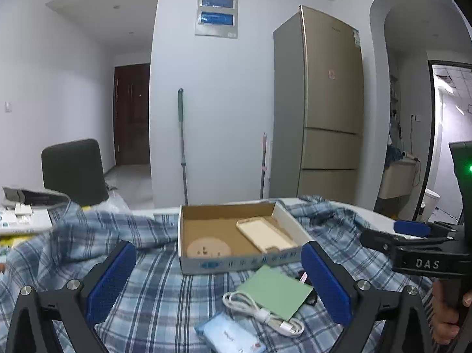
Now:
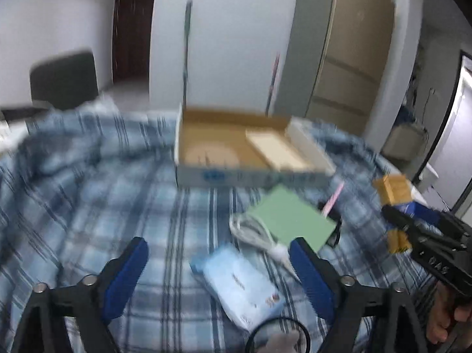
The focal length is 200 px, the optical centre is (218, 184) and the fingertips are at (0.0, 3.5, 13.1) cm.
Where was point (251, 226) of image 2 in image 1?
[241, 299]
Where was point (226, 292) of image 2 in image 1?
[220, 344]
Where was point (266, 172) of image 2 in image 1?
[253, 256]
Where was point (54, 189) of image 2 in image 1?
[82, 272]
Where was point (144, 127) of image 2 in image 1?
[151, 223]
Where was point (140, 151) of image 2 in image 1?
[150, 244]
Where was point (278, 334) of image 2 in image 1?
out of view
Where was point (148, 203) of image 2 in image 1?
[160, 287]
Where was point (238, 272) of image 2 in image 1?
[228, 330]
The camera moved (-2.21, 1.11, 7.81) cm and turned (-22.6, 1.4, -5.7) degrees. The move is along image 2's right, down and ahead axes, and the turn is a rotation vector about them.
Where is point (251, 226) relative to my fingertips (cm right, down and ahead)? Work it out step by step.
Same point in image 1: (241, 299)
Lens distortion: large, but it has little effect on this depth
With the camera's turn undone = (241, 299) rotated by (22.6, -1.4, 5.7) degrees = (227, 211)
Disparity in x = 227 - 251 = -24 px
Pixels from centre = 227 - 218 = 9 px
Depth = (focal length × move right - pixels from centre × move ahead) / disparity = (200 × (-2.21) - 9 × 7.81) / (-24) = (-442 - 70.29) / (-24) = -512.29 / (-24) = 21.3 cm
Right of the camera ≈ 3.6 cm
Down from the camera ≈ 4.6 cm
From the fingertips = (right, down, depth) - fingertips = (3.6, 4.6, 21.3) - (0.0, 3.5, 13.1) = (3.6, 1.1, 8.2) cm
If I closed now, would that point be between the fingertips? no
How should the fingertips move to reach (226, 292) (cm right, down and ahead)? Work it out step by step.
Same point in image 1: (220, 344)
Lens distortion: too large to triangulate
Depth ≈ 13.7 cm
Right of the camera ≈ 0.6 cm
Down from the camera ≈ 8.3 cm
From the fingertips = (right, down, depth) - fingertips = (0.6, 8.3, 13.7) - (0.0, 3.5, 13.1) = (0.6, 4.8, 0.6) cm
If I closed now, would that point be between the fingertips? no
